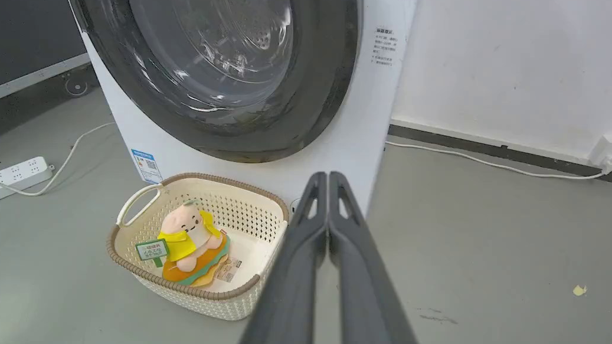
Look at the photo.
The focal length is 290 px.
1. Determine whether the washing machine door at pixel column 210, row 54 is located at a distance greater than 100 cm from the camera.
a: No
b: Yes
a
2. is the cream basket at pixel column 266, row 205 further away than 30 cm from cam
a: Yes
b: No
a
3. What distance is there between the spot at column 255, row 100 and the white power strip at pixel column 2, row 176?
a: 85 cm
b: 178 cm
a
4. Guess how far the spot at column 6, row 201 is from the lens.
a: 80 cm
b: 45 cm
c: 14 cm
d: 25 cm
a
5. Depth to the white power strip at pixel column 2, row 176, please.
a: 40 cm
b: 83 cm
b
